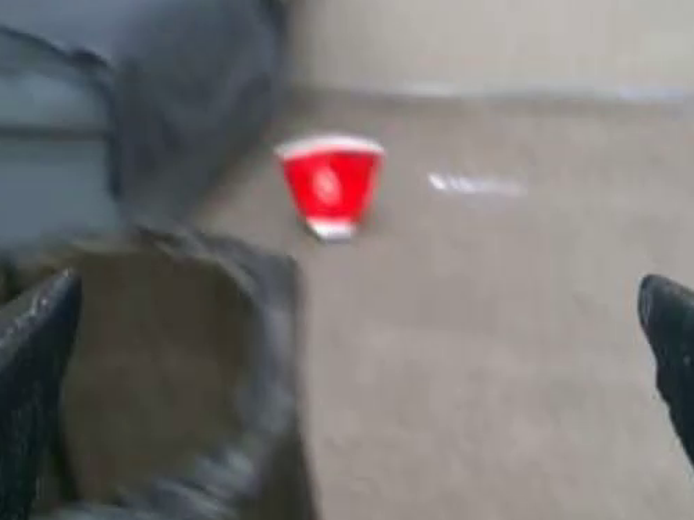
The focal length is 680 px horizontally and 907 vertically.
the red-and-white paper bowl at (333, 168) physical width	5.0 in.
